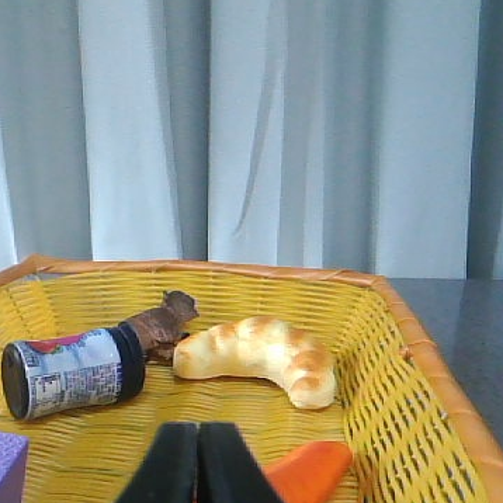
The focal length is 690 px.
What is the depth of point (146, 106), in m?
0.717
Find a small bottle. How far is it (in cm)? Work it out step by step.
Location: (90, 368)
Edge pixels: (4, 383), (144, 356)
Size in the image = √((144 − 4)² + (383 − 356)²) = 143 px
Real size ≈ 8.5 cm
Depth = focal length × real size ÷ size in the image = 690 × 8.5 ÷ 143 = 41.0 cm
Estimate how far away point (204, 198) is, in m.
0.768
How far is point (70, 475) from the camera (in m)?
0.362
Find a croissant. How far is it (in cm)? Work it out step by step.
Location: (262, 347)
Edge pixels: (188, 337), (334, 375)
Size in the image = √((334 − 188)² + (375 − 337)²) = 151 px
Real size ≈ 10.4 cm
Depth = focal length × real size ÷ size in the image = 690 × 10.4 ÷ 151 = 47.5 cm
